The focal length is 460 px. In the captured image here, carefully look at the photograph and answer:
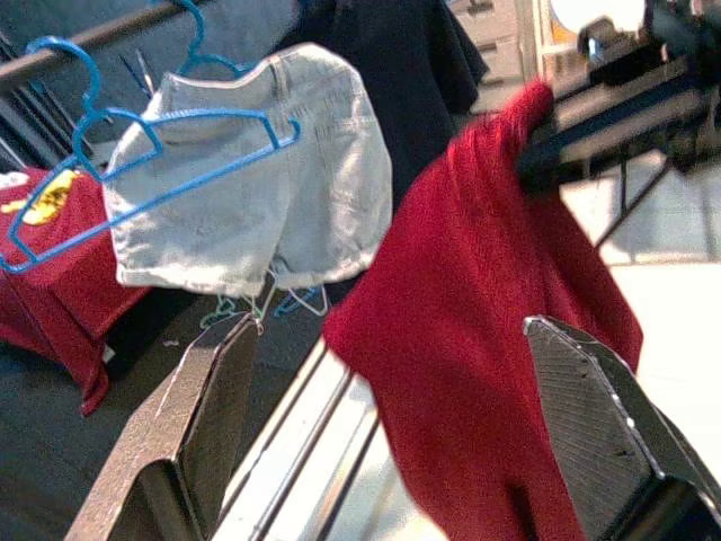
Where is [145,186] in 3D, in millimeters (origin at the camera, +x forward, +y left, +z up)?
(531, 251, 94)

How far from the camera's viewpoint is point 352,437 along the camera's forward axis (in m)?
1.059

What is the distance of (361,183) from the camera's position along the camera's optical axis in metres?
0.621

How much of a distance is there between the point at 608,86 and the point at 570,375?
122mm

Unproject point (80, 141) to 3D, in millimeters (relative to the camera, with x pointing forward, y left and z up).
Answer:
(457, 281, 125)

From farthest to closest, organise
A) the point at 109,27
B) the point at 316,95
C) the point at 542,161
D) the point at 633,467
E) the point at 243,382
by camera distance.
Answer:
the point at 316,95
the point at 109,27
the point at 542,161
the point at 243,382
the point at 633,467

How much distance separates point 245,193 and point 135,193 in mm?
124

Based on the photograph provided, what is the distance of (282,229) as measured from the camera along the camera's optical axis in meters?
0.603

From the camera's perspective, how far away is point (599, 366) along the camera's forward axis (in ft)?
0.269

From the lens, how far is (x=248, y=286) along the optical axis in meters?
0.591

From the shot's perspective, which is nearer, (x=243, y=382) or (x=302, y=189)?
(x=243, y=382)

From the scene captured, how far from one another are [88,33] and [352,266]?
0.387 meters

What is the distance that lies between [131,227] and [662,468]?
0.606m

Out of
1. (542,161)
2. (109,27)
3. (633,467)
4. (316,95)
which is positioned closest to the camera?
(633,467)

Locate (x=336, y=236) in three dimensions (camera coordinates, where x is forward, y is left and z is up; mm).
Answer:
(630, 35, 43)

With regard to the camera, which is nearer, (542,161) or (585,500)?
(585,500)

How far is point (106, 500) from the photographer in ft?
0.199

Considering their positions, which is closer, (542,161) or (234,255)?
(542,161)

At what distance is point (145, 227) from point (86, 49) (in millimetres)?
206

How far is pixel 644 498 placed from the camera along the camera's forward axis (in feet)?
0.221

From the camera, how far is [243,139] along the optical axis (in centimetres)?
54.9

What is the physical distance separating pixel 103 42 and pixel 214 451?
0.497 m

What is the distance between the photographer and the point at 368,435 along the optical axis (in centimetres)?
104.4
